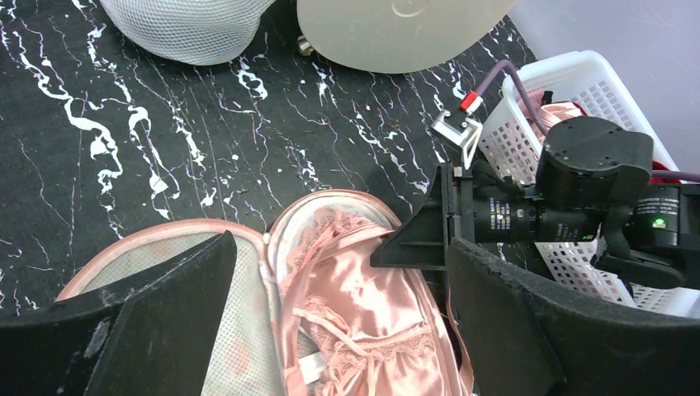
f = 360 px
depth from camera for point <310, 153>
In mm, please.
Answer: I'd estimate 413 mm.
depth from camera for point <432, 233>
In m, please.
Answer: Roughly 0.343 m.
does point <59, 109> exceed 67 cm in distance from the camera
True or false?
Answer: False
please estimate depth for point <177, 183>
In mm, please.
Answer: About 346 mm.
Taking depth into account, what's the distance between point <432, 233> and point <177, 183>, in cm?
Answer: Roughly 25.2 cm in a straight line.
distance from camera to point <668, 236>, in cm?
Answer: That's 26.9 cm.
